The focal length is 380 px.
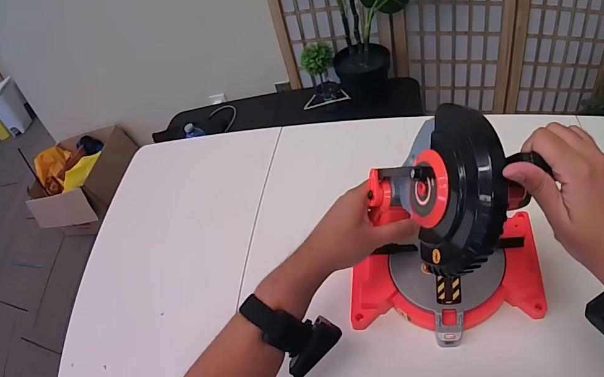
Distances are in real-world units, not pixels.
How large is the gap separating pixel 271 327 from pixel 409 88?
113.5cm

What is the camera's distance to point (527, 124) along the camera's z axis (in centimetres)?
136.7

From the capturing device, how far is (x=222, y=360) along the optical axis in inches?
12.65

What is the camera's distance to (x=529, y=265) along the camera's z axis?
0.41 metres

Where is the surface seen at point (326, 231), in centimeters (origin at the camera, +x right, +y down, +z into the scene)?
(2.5, 4.4, 39.0)

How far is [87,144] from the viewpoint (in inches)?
74.70

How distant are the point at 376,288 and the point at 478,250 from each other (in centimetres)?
23.5

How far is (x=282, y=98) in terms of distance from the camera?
56.85 inches

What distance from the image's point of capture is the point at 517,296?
0.41m

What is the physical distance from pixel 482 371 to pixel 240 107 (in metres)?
1.31

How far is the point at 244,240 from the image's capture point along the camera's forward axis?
0.63 meters

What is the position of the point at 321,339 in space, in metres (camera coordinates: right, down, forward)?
(0.014, 0.158, 0.379)

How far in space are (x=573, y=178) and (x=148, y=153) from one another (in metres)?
0.86

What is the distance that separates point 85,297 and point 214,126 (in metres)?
0.81

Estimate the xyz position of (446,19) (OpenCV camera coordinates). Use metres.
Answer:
(0.440, -0.565, 1.091)

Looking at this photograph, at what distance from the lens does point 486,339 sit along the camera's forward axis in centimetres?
41.2

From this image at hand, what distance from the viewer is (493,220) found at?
0.24 meters
